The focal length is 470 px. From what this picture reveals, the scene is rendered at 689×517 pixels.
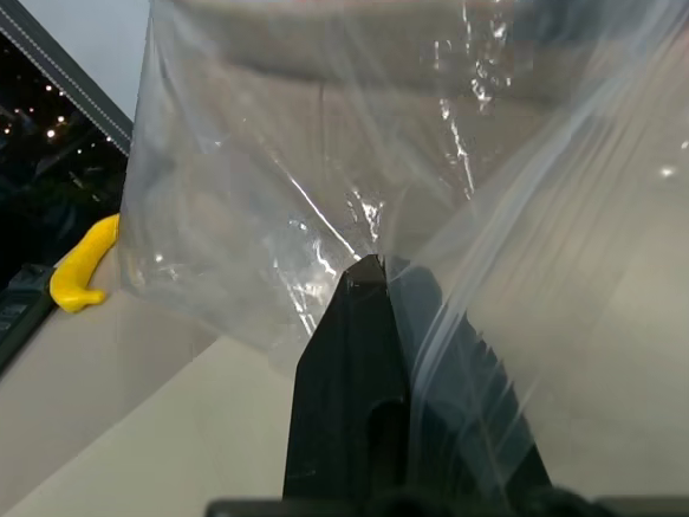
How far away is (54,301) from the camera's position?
1.697ft

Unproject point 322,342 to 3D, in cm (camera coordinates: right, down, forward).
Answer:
(-0.3, 1.3, 7.1)

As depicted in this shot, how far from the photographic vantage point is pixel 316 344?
0.07 metres

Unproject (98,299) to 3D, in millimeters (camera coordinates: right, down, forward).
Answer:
(-242, 40, 458)

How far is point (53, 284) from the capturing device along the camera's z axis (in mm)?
489

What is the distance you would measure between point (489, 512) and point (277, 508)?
2.3 cm

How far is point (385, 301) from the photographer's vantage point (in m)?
0.07

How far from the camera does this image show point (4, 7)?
2.079 feet

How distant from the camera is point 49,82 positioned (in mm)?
745

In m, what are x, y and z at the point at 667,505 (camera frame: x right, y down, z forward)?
(0.034, 0.026, 0.050)

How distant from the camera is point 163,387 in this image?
305 mm

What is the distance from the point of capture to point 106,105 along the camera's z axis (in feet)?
2.40

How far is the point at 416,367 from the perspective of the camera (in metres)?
0.07
